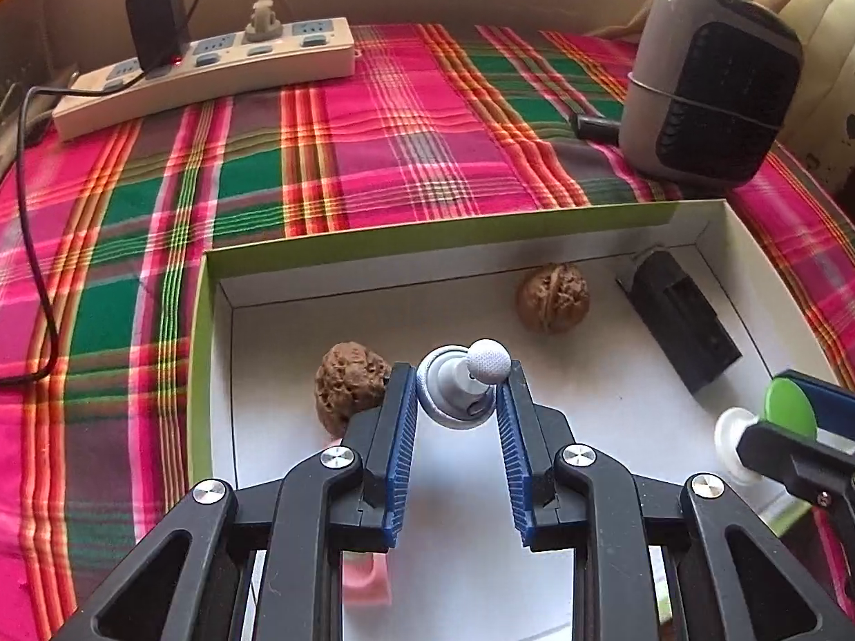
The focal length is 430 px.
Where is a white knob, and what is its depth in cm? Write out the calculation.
Position in the image: (487, 359)
Endpoints: (488, 339), (488, 385)
Apparent size = 385 - 339 = 46 px
Actual size ≈ 1.2 cm
Distance = focal length · actual size / apparent size = 430 · 1.2 / 46 = 11.2 cm
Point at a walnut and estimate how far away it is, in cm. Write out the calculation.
Position in the image: (552, 297)
Endpoints: (517, 301), (589, 296)
Apparent size = √((589 - 517)² + (301 - 296)²) = 72 px
Actual size ≈ 2.7 cm
Distance = focal length · actual size / apparent size = 430 · 2.7 / 72 = 16.1 cm
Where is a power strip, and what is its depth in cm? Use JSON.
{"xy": [310, 50], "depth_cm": 26.0}
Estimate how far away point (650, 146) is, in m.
0.226
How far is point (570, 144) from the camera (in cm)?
25.9
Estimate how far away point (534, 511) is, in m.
0.068
